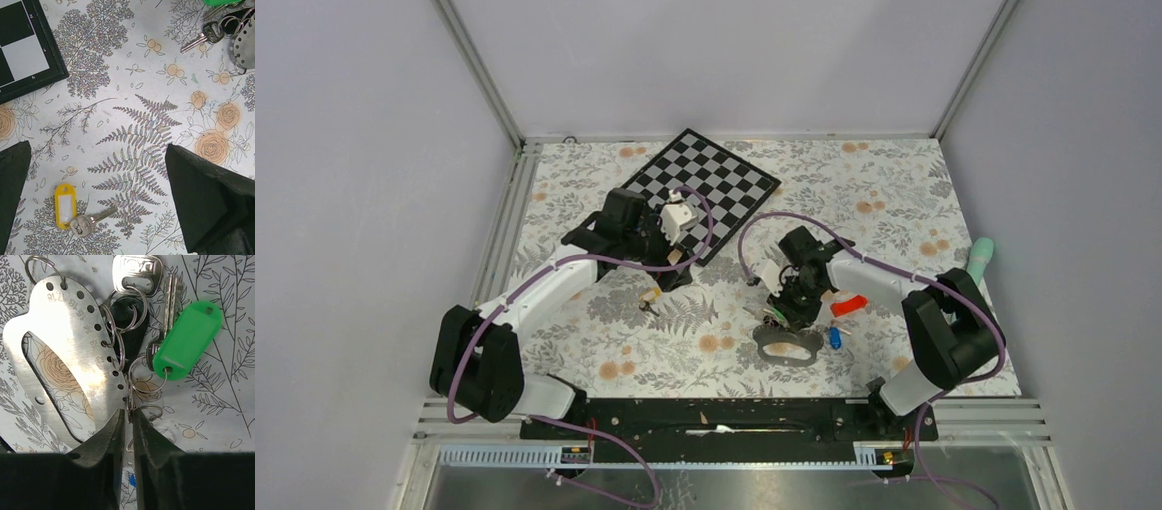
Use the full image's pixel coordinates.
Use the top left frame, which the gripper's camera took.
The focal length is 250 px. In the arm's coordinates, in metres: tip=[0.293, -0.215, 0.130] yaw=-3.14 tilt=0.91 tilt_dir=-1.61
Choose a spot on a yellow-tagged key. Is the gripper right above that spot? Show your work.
Yellow-tagged key: at (65, 205)
Going straight down, the gripper lands at: (90, 140)
Gap right in the image ≈ -0.026 m
Gap up in the image ≈ -0.068 m
Image right, in the arm's axes = (cos(yaw), sin(yaw)) = (cos(-3.14), sin(-3.14)) = (-1.000, -0.002)
Image up, in the arm's axes = (-sin(yaw), cos(yaw)) = (0.002, -1.000)
Move = gap right · image right + gap up · image up = -0.026 · (-1.000, -0.002) + (-0.068) · (0.002, -1.000) = (0.026, 0.068) m
Goal = tip + move = (0.293, -0.215) + (0.026, 0.068) = (0.319, -0.147) m
Length of the move = √(0.026² + 0.068²) = 0.073 m
Lined up (within 0.02 m)? 0.073 ≥ 0.02, so no
